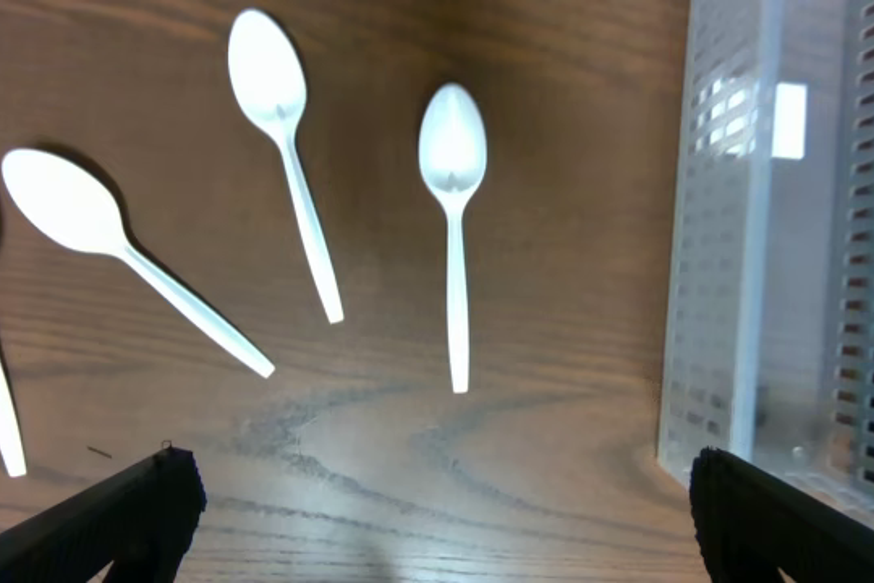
Someone behind the camera has a finger on the utensil handle @ 203,316. Should I tell them to slide it right or left to reach the spoon @ 67,203?
a. right
b. left
=> b
Looking from the camera, where would a wedge on the spoon @ 67,203 stop it from drifting sideways into the utensil handle @ 203,316, right or left?
a. right
b. left
=> a
If the photo were a map with north at the top, would the spoon @ 67,203 be south of the utensil handle @ 203,316?
a. no
b. yes
=> a
